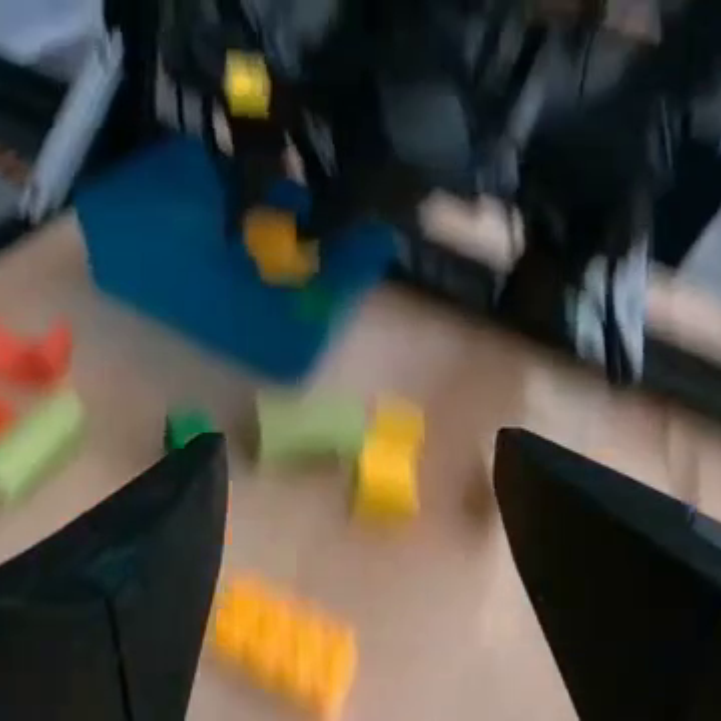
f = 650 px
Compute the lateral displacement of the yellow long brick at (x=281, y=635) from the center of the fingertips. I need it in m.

Left 0.017 metres.

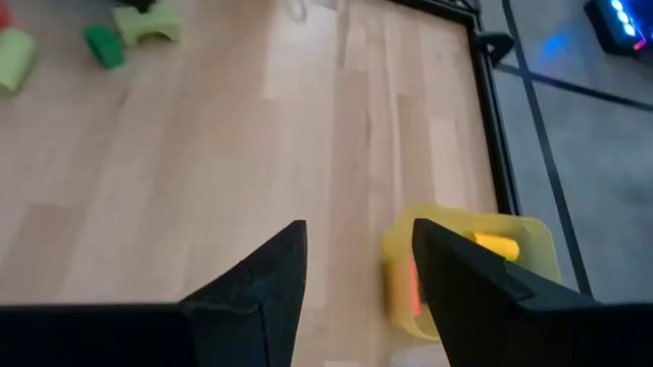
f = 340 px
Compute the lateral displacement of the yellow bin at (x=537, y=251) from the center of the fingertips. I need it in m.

Right 0.233 metres.

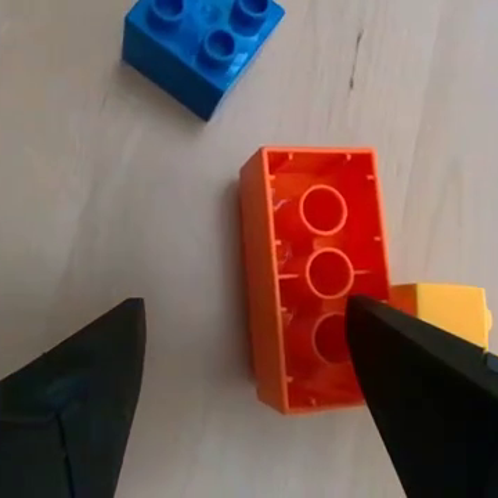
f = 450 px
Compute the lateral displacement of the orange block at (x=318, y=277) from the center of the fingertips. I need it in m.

Right 0.019 metres.

